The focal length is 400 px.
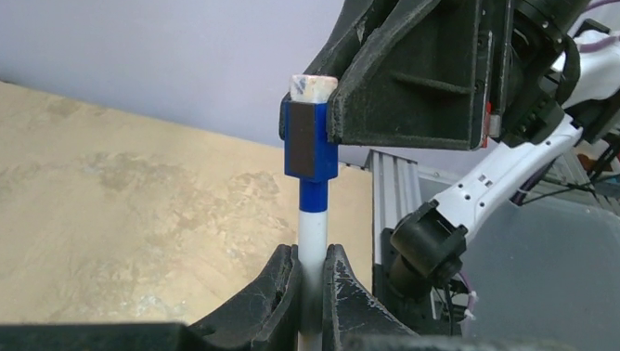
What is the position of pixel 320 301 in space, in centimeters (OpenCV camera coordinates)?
(0.3, 3.8, 12.1)

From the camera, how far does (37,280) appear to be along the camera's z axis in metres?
0.48

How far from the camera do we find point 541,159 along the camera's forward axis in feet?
1.51

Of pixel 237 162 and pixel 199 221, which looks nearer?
pixel 199 221

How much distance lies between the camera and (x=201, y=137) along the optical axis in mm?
729

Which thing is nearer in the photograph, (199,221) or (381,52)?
(381,52)

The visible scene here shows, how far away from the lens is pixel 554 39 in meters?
0.23

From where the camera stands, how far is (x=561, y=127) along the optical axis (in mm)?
449

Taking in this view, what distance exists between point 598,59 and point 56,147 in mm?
724

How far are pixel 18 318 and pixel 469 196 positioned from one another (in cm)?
52.4

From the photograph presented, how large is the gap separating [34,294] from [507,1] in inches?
21.24

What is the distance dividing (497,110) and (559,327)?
566mm

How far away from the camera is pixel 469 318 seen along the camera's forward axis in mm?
553

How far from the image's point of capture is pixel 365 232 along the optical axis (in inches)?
25.28

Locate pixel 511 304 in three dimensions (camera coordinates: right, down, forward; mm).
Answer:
(312, 199, 591)

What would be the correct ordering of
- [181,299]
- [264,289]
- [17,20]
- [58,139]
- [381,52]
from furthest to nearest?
1. [17,20]
2. [58,139]
3. [181,299]
4. [381,52]
5. [264,289]

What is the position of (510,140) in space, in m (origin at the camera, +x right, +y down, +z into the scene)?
(0.150, -0.026, 0.292)

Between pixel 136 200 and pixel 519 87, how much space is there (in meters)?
0.52

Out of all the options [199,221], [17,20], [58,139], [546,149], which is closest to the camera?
[546,149]

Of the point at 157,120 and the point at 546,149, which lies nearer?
the point at 546,149

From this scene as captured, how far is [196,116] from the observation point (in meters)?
0.77

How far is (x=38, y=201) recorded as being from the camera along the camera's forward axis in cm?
55.9

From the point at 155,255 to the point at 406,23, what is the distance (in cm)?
49.2
